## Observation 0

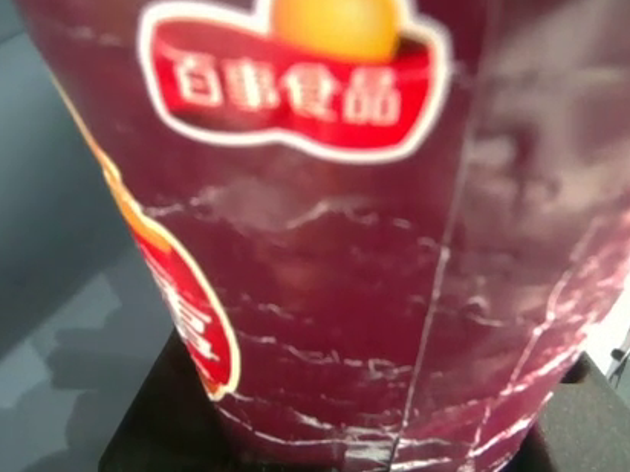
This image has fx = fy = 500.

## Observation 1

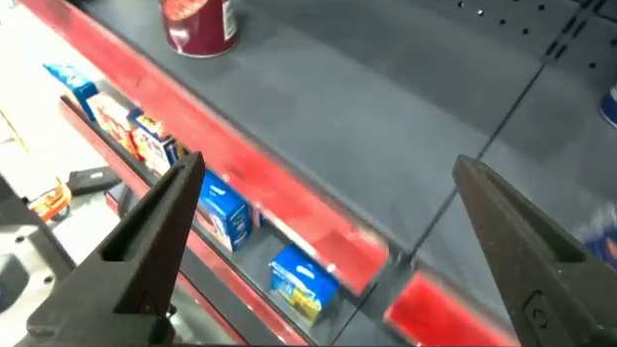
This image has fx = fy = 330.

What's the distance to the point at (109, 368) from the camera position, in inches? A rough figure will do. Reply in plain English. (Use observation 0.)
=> The camera is separated from the point at (109, 368) by 7 inches.
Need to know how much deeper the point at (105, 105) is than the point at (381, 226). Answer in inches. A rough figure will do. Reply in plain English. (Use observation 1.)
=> From the viewpoint, the point at (105, 105) is farther than the point at (381, 226) by approximately 18 inches.
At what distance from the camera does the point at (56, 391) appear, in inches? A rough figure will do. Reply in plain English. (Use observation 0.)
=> In camera coordinates, the point at (56, 391) has a depth of 7 inches.
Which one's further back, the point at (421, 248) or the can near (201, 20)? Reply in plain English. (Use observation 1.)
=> Seen from the camera, of the point at (421, 248) and the can near (201, 20) the further one is the can near (201, 20).
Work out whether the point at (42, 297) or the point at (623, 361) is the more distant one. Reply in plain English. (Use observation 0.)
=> Seen from the camera, of the point at (42, 297) and the point at (623, 361) the further one is the point at (623, 361).
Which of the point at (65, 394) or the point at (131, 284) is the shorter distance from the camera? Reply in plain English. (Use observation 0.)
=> Looking at the point at (65, 394) and the point at (131, 284), the camera sits closer to the point at (65, 394).
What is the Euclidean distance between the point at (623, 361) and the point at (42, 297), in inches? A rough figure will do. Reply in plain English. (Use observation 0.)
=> The 3D distance between the point at (623, 361) and the point at (42, 297) comes to 16 inches.
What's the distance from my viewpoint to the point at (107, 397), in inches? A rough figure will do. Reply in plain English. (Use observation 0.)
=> From where the picture was taken, the point at (107, 397) is about 7 inches away.
